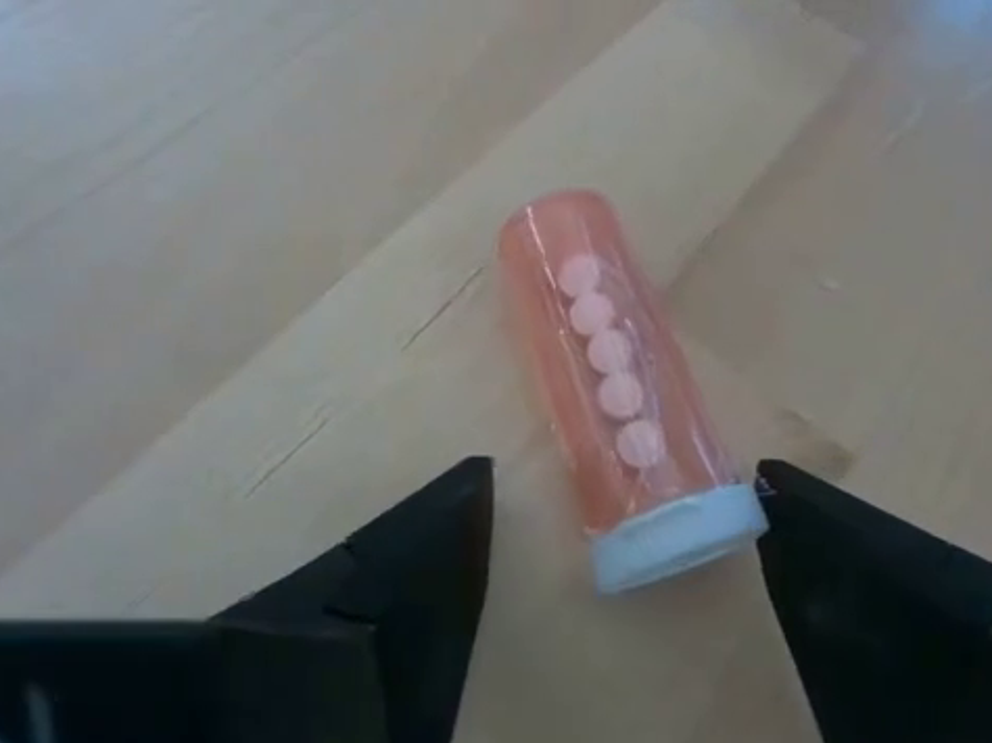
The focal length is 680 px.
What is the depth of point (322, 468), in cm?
11.1
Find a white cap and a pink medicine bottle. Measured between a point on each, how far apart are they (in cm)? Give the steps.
White cap: pixel (706, 524), depth ≈ 9.1 cm
Pink medicine bottle: pixel (669, 504), depth ≈ 9.6 cm
Difference across the image ≈ 0.5 cm
Depth difference = 9.6 − 9.1 = 0.5 cm
Distance = √(difference across the image² + depth difference²) = √(0.5² + 0.5²) = 0.7 cm
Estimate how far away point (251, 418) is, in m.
0.11
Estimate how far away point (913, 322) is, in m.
0.14
